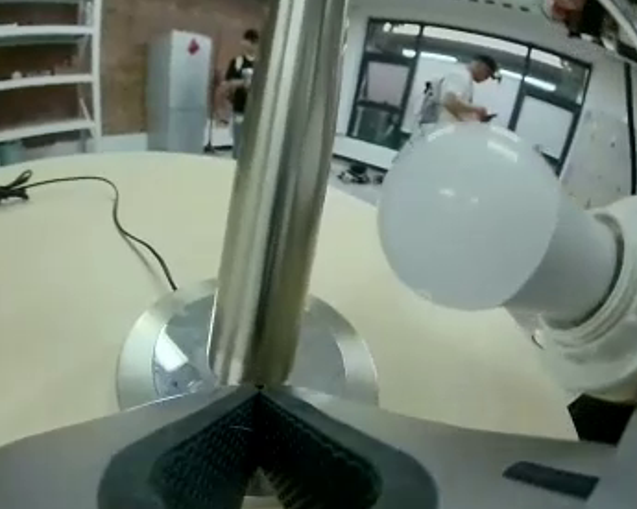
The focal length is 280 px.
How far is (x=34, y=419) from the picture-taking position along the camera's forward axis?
8.7 cm

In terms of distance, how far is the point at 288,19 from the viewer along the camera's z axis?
0.08 m

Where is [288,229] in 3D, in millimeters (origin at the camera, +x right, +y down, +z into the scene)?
(-11, -9, 102)

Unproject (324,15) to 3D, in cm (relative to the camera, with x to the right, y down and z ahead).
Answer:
(0.6, -8.4, 8.2)

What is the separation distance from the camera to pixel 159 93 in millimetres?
2462

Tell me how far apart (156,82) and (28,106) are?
4.526 feet

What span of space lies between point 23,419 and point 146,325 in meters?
0.09

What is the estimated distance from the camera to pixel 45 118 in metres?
1.73

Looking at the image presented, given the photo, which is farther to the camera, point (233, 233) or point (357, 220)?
point (357, 220)

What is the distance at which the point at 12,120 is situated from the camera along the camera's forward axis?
1444 mm

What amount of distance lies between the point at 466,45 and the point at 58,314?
208.37 inches

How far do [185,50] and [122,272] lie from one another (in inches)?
126.29

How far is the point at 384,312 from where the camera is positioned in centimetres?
25.6

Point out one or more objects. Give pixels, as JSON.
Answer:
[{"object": "white bulb", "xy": [473, 216]}]

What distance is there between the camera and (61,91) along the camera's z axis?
175.9 centimetres

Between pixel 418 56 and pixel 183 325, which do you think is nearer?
pixel 183 325

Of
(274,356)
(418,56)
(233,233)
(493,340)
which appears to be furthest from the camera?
(418,56)

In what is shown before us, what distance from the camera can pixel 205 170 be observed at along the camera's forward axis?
523mm
